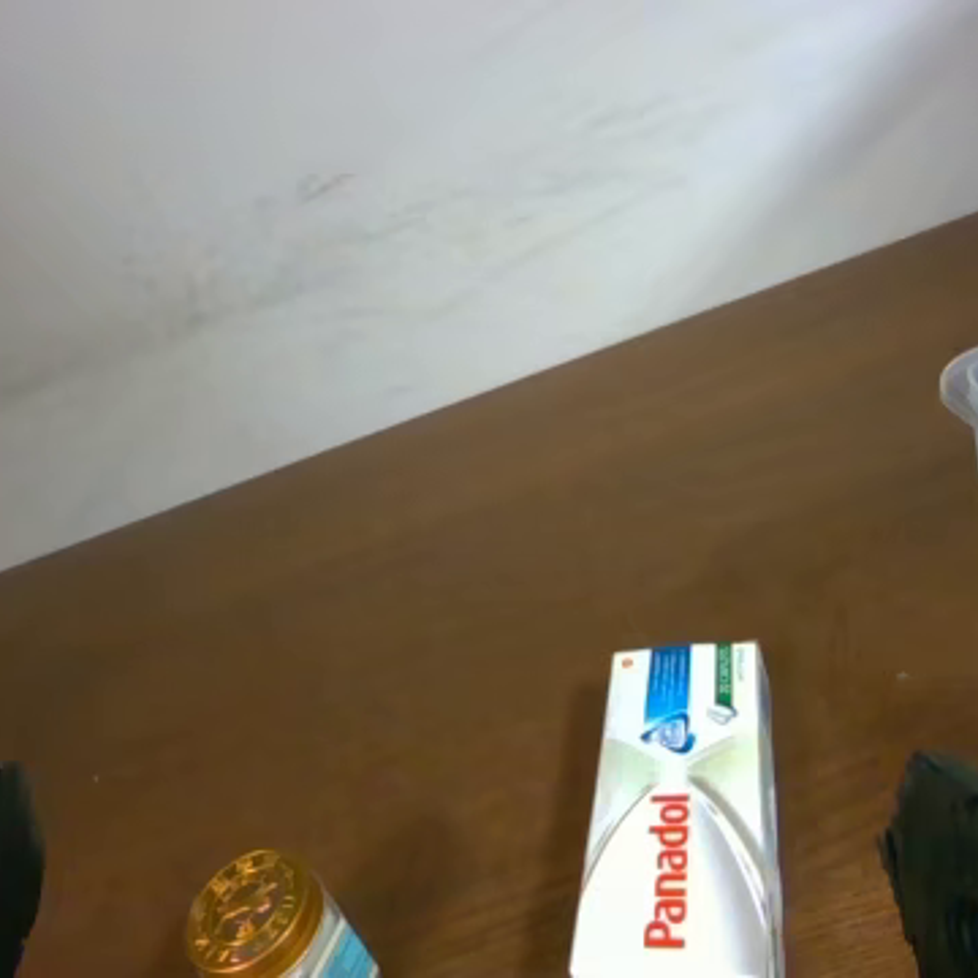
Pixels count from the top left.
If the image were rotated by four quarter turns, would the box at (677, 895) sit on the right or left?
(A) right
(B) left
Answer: A
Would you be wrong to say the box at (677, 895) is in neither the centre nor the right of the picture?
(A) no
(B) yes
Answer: B
